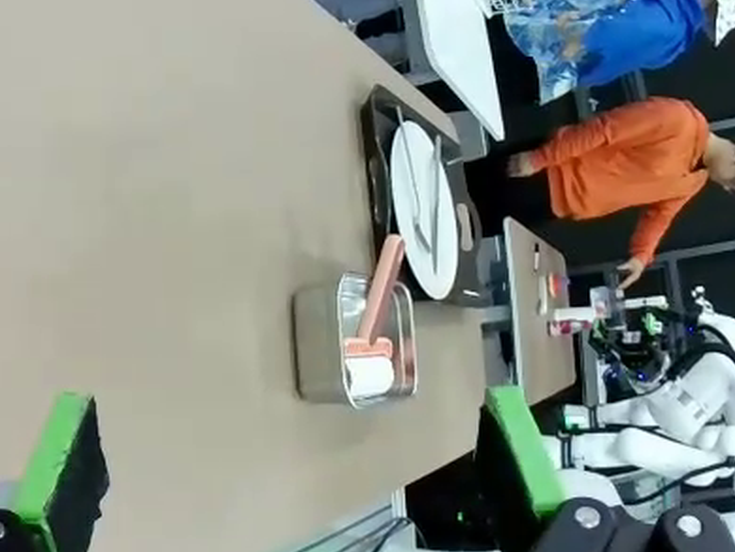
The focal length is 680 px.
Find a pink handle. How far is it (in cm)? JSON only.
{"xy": [392, 245], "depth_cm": 66.1}
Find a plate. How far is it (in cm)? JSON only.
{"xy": [436, 281], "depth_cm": 96.3}
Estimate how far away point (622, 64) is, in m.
1.985
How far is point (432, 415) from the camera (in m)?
0.912
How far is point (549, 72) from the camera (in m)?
2.182
